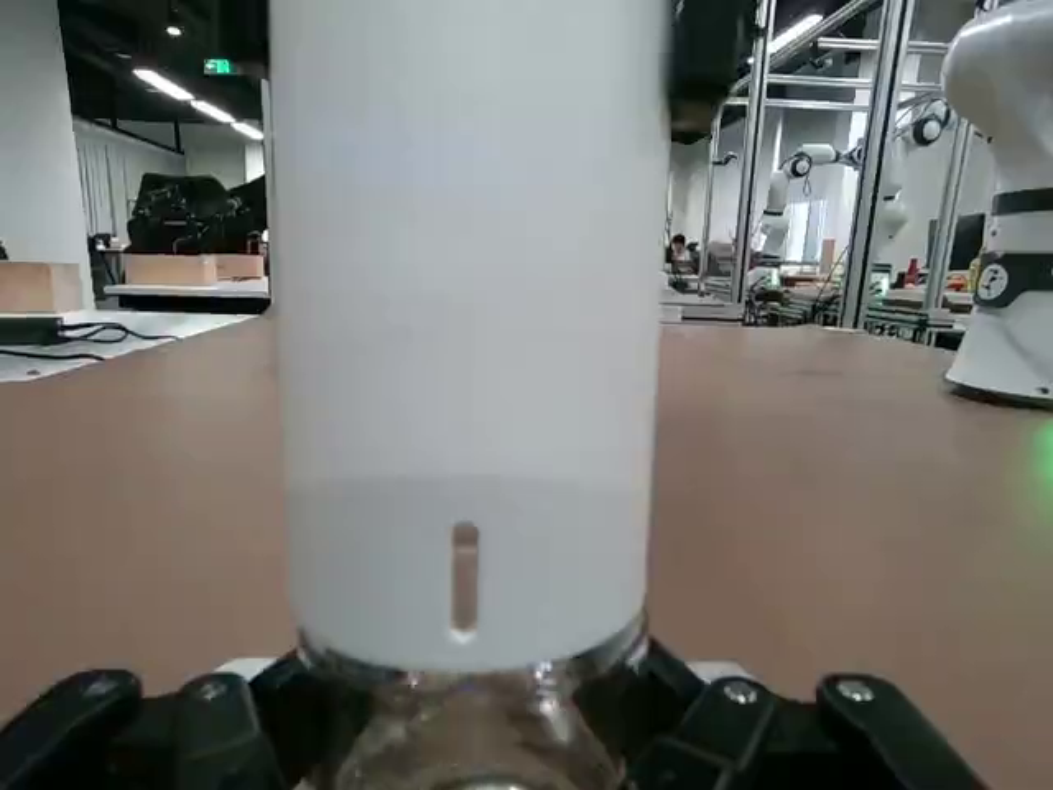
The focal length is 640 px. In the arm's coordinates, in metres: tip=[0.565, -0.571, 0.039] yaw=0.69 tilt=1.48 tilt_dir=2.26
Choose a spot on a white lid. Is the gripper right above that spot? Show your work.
White lid: pixel (468, 328)
Spot straight below the gripper: (493, 772)
Error right in the picture ≈ -0.001 m
Error up in the picture ≈ -0.051 m, ignoring height (the point only appears above the landing spot because of the viewpoint)
Picture right, in the arm's axes = (cos(yaw), sin(yaw)) = (cos(0.69), sin(0.69)) = (0.771, 0.637)
Picture up, in the arm's axes = (-sin(yaw), cos(yaw)) = (-0.637, 0.771)
Move = error right · picture right + error up · picture up = -0.001 · (0.771, 0.637) + (-0.051) · (-0.637, 0.771) = (0.032, -0.040) m
New position = tip + move = (0.565, -0.571) + (0.032, -0.040) = (0.597, -0.611) m
Distance to move = √(0.032² + (-0.040)²) = 0.051 m
Lined up (within 0.02 m)? 0.051 ≥ 0.02, so no
